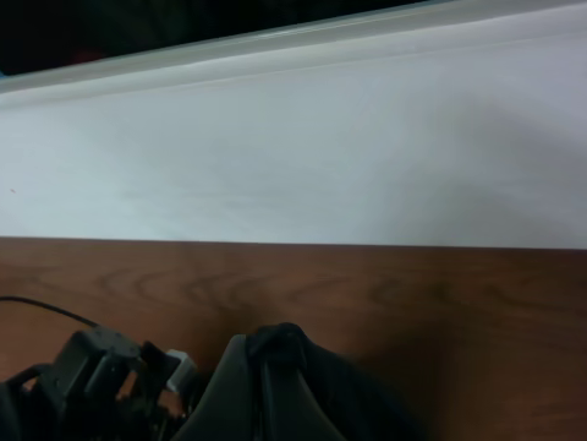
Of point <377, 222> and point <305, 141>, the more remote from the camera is point <377, 222>.
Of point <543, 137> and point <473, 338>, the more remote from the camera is point <473, 338>.
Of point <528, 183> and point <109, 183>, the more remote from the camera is point <109, 183>.
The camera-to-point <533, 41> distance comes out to 40 cm.
